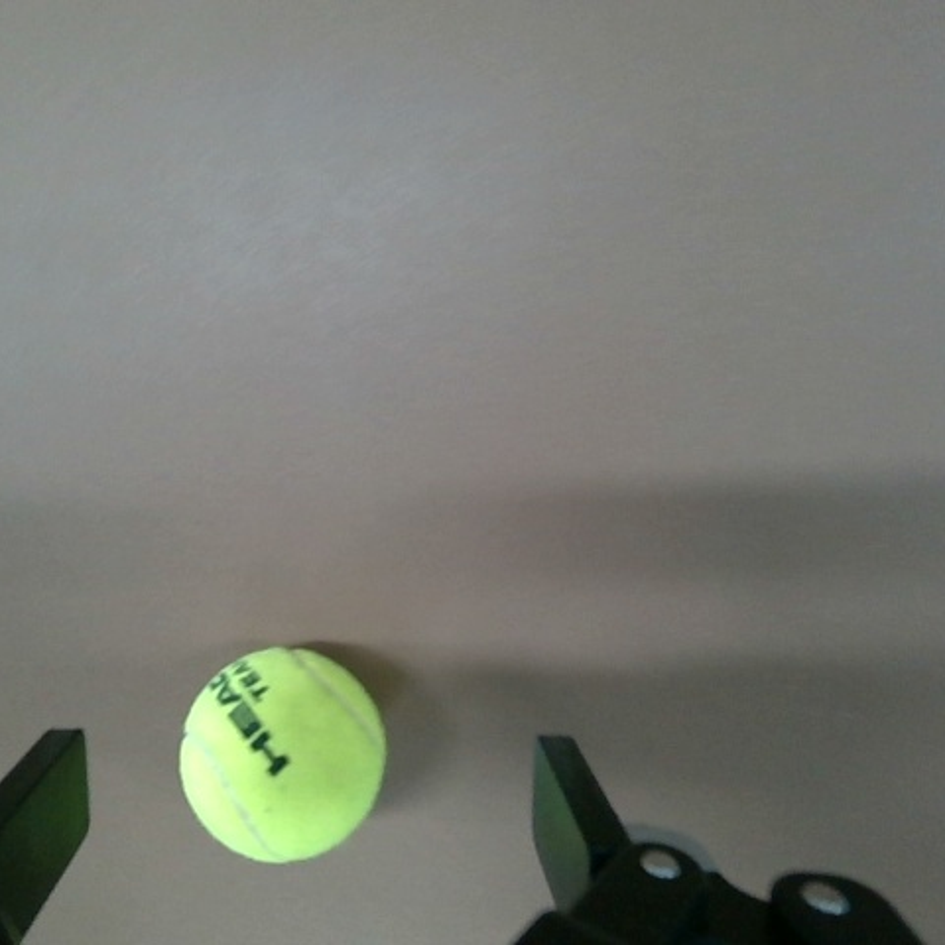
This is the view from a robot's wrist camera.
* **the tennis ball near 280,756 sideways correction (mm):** left by 16
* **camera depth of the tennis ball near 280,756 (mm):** 239
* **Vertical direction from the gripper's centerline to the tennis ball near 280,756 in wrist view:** down
